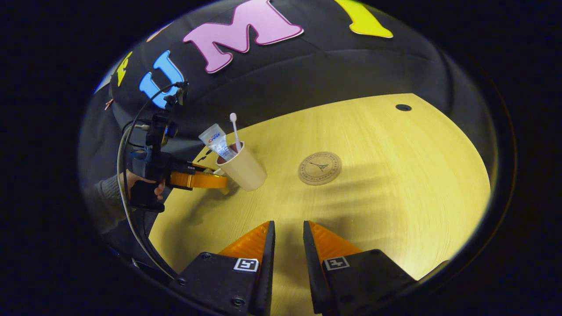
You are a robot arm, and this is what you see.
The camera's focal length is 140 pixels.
depth of the point at (x=386, y=131) relative to the point at (x=257, y=258), how much more
Use centimetres. Tell me briefly. Measured from the camera, the point at (x=386, y=131) sits behind the point at (x=257, y=258) by 19.4cm.
Need depth of the point at (x=249, y=198) from the camera. Use centimetres. Tell me briefly. The point at (x=249, y=198) appears at a camera distance of 30.2cm.
Is the point at (x=260, y=142) set back farther from the camera than the point at (x=364, y=160)? Reply YES or NO. YES
